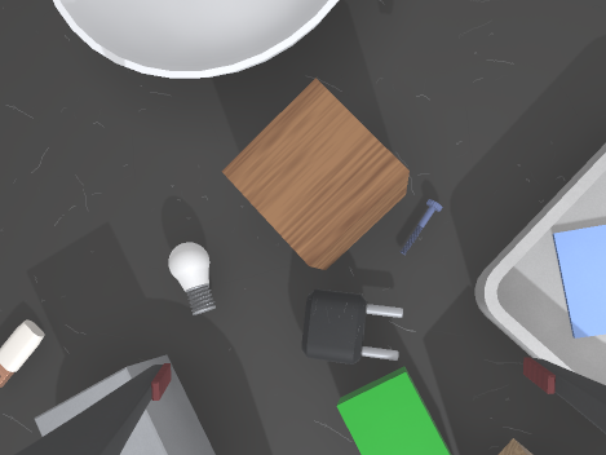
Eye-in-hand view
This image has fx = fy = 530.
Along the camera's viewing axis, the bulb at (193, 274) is 24.4 centimeters out.
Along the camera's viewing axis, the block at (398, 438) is 22.0 centimeters out.
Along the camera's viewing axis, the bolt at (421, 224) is 24.1 centimeters out.
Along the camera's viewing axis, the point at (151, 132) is 27.3 centimeters out.
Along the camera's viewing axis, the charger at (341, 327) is 22.7 centimeters out.
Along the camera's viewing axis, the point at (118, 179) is 27.4 centimeters out.
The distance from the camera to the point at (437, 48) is 25.4 centimeters.
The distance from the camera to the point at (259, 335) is 25.2 centimeters.
